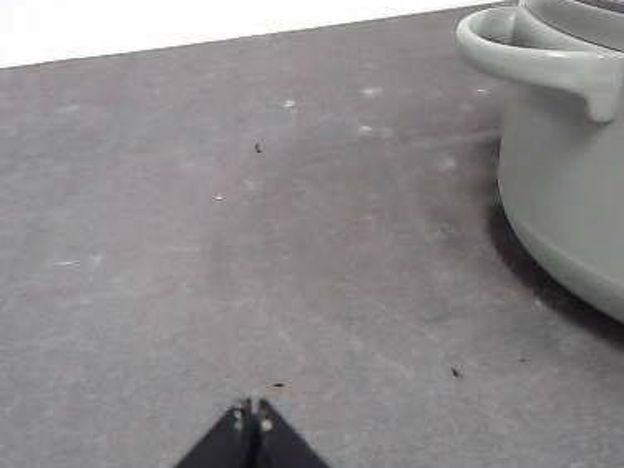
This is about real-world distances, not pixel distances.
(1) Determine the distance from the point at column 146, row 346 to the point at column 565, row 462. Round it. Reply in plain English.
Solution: It comes to 18 centimeters.
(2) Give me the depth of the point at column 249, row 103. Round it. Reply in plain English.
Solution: Roughly 59 centimeters.
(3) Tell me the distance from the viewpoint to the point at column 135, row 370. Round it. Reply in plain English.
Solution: Around 32 centimeters.
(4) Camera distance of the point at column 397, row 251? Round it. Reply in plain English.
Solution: 39 centimeters.
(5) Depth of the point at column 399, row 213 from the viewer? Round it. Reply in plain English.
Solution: It's roughly 42 centimeters from the lens.
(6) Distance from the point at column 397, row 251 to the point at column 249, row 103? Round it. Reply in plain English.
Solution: It's about 25 centimeters.
